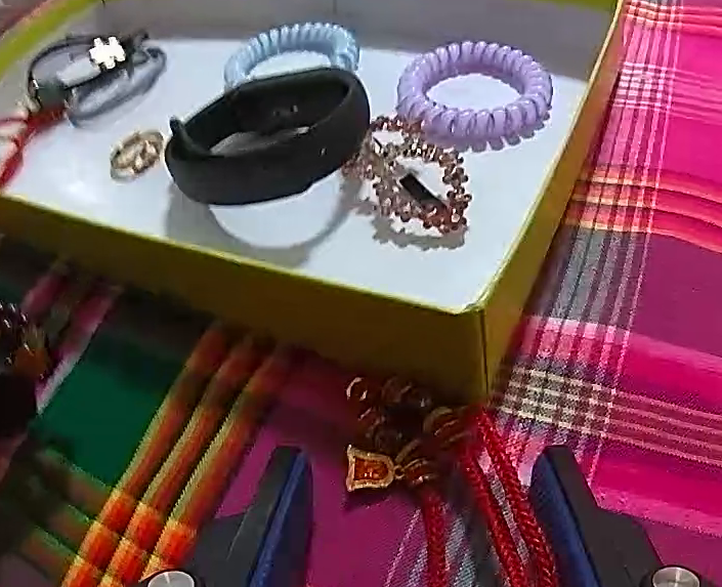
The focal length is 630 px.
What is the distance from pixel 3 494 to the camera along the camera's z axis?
144 millimetres

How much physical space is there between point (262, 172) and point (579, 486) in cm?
10.9

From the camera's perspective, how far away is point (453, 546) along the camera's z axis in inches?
4.61

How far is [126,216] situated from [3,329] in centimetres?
7.7

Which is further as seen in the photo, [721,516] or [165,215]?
[165,215]

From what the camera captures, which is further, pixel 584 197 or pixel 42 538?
pixel 584 197

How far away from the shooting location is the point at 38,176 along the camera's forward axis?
23.2 centimetres

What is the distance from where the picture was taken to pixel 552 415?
0.130 m

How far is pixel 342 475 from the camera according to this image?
131 millimetres

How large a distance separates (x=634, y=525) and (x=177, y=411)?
0.109 m

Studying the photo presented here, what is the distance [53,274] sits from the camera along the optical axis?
0.640 feet

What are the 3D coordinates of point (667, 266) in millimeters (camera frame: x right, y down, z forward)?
(77, -7, 147)

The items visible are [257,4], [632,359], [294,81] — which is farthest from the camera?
[257,4]

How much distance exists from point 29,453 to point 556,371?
13.8cm

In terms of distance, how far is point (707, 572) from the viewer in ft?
0.329

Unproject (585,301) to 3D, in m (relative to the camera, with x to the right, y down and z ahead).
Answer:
(0.054, 0.002, 0.146)

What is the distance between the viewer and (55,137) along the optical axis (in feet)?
0.818

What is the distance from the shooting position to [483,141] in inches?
7.45

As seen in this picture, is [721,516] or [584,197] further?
[584,197]

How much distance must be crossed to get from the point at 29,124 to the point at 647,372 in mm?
270

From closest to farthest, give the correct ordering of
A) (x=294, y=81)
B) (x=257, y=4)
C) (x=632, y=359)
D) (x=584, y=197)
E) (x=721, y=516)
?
(x=721, y=516) → (x=632, y=359) → (x=584, y=197) → (x=294, y=81) → (x=257, y=4)

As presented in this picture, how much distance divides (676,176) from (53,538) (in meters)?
0.195

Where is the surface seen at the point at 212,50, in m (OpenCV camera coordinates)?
(-0.069, -0.110, 0.267)
